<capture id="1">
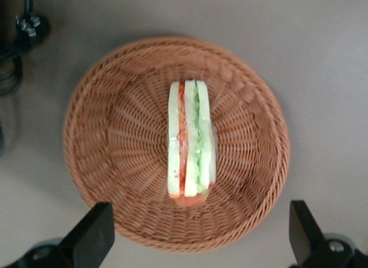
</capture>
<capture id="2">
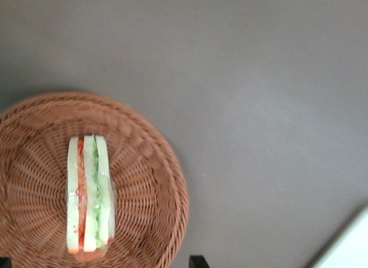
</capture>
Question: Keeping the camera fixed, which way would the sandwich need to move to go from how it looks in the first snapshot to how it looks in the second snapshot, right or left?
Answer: left

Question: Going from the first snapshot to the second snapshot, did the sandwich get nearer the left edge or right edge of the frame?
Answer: left edge

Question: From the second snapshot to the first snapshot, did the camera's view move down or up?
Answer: down

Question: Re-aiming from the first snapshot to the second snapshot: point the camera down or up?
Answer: up

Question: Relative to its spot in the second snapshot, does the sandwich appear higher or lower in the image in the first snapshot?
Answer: higher

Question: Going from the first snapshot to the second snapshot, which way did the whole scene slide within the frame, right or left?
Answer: left

